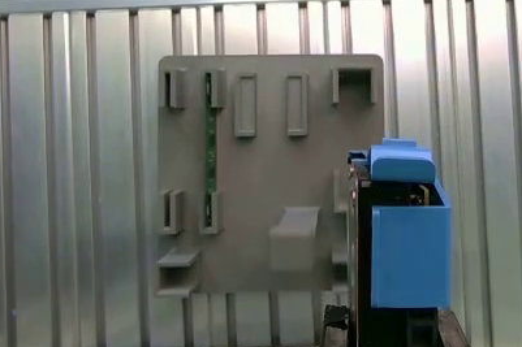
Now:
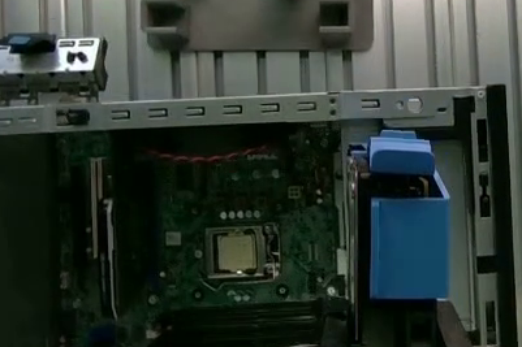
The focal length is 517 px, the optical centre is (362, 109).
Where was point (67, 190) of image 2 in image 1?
out of view
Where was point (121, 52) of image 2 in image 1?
[133, 295]
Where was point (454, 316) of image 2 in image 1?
on the gripper
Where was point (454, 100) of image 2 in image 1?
out of view
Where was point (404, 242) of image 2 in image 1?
moved
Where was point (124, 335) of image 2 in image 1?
out of view
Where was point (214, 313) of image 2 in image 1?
out of view
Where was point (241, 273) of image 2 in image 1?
out of view
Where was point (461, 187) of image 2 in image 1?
out of view
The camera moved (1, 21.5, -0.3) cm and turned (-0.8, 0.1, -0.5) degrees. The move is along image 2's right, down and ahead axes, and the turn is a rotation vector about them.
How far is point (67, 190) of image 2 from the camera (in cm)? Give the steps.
Same point in image 1: out of view, so can't triangulate
Depth by eye ≈ 44.8 cm
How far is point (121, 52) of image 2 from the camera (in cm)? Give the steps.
Same point in image 1: (133, 295)
Lens distortion: small
Without the rotation = (133, 295) rotated by (0.8, -0.1, 0.5) degrees = (131, 285)
Disparity in y = 285 - 52 = 233 px
Pixels from centre = 285 - 109 = 176 px
Depth = (focal length · move down - pixels from centre · move ahead) / disparity = (517 · 21.5 - 176 · (-0.3)) / 233 = (11115.5 - (-52.8)) / 233 = 11168.3 / 233 = 47.9 cm
